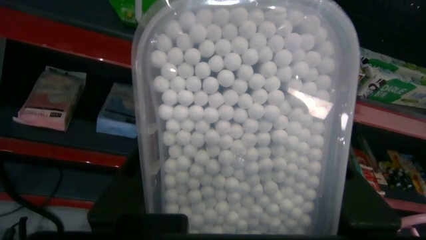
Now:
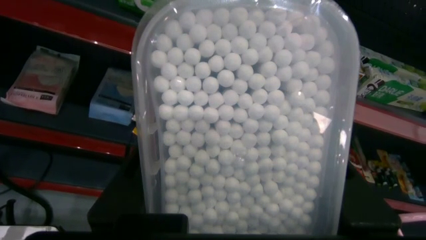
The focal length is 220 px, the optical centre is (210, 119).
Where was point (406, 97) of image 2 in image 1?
[409, 94]
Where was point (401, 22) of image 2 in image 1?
[399, 21]
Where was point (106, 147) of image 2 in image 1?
[114, 160]
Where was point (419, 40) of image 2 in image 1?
[420, 38]
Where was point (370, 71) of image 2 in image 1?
[370, 71]
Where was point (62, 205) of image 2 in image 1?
[73, 221]
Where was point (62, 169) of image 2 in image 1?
[72, 185]
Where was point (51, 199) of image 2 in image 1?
[62, 215]
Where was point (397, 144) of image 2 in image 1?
[407, 143]
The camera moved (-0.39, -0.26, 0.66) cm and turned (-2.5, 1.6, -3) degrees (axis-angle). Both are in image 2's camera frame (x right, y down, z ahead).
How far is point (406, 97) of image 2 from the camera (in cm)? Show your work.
Same point in image 1: (409, 94)
Lens distortion: small
Without the rotation = (409, 94) rotated by (2.5, -1.6, 3) degrees = (400, 95)
Shift in x = 400 − 406 = -6 px, too small to triangulate
Depth by eye ≈ 42.7 cm
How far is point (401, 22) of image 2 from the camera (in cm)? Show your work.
Same point in image 1: (399, 21)
Lens distortion: small
Without the rotation = (399, 21) rotated by (2.5, -1.6, 3) degrees = (397, 22)
Shift in x = 397 − 401 = -4 px, too small to triangulate
Depth by eye ≈ 59.6 cm
